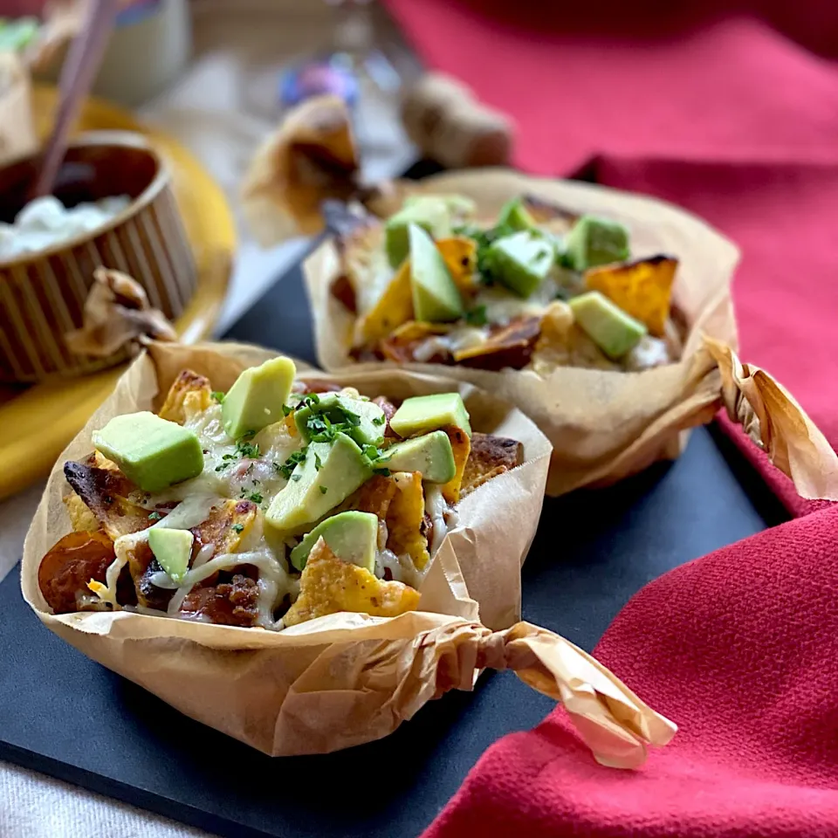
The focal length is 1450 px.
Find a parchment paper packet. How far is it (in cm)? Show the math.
Location: (351, 648)
Opposite edges: (26, 548), (670, 726)
Size in the image = sqrt((670 - 26)^2 + (726 - 548)^2) = 668 px
True size: about 15.2 cm
Distance from the camera = focal length * true size / size in the image = 1450 * 15.2 / 668 = 33.0 cm
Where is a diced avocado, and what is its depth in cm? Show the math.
Location: (150, 449)
Opposite edges: (93, 432), (202, 466)
Size in the image = sqrt((202 - 93)^2 + (466 - 432)^2) = 114 px
True size: about 2.8 cm
Distance from the camera = focal length * true size / size in the image = 1450 * 2.8 / 114 = 35.6 cm
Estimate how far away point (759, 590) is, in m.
0.354
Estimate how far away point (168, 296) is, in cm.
47.7
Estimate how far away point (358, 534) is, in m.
0.331
